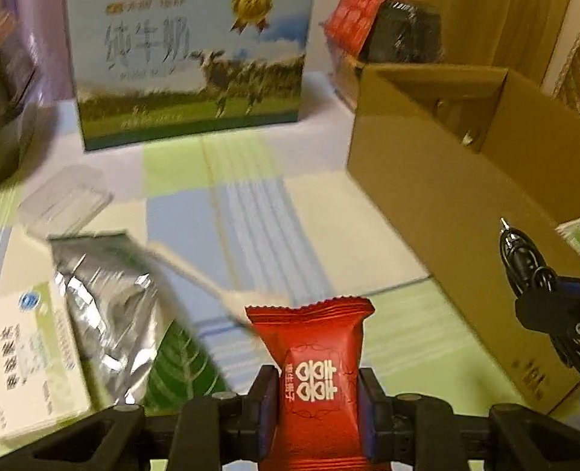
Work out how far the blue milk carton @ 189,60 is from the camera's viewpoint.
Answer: 0.451 m
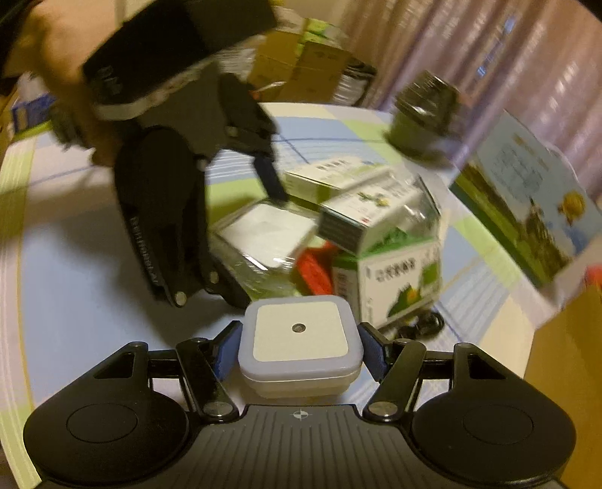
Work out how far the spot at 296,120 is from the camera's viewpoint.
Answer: 0.374 m
